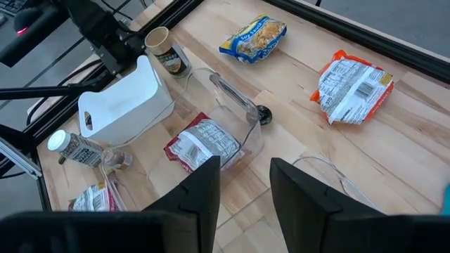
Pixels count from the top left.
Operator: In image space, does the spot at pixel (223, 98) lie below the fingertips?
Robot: no
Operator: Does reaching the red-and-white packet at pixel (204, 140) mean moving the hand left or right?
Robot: left
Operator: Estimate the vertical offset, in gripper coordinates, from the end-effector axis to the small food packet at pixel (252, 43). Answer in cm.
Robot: up: 5.5 cm
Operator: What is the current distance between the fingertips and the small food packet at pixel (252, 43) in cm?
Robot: approx. 42.4 cm
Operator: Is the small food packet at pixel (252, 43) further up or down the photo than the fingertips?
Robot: up
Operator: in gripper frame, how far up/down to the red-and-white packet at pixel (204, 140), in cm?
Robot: down: 10.7 cm
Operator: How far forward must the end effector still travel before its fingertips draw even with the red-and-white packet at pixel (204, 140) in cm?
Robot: approx. 27.4 cm
